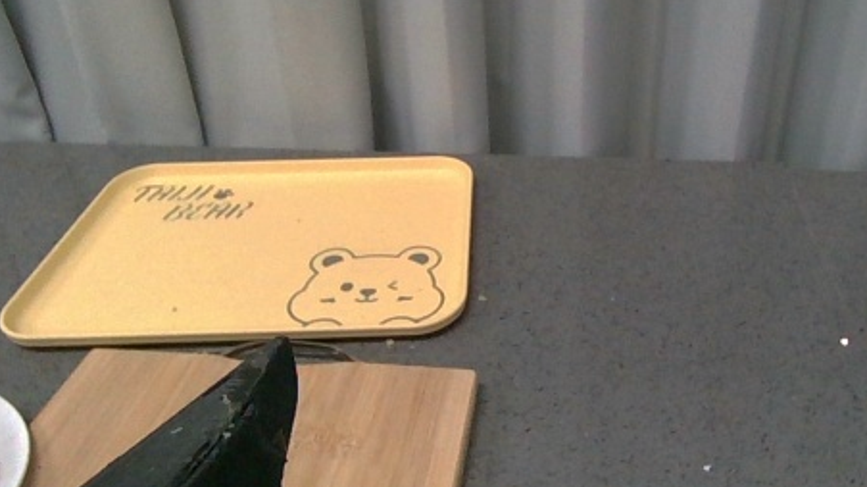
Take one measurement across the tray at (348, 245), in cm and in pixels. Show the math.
Physical size ≈ 31.8 cm
Edges: (47, 257), (467, 244)
Size in the image = sqrt((467 - 47)^2 + (257 - 244)^2) = 420 px
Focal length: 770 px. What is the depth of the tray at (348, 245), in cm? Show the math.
Distance from the camera = focal length * physical size / size in the image = 770 * 31.8 / 420 = 58.3 cm
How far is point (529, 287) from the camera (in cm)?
55.4
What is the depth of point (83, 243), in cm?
60.3
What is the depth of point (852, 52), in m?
0.675
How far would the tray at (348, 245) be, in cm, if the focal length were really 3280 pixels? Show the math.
Distance from the camera = focal length * physical size / size in the image = 3280 * 31.8 / 420 = 248.3 cm
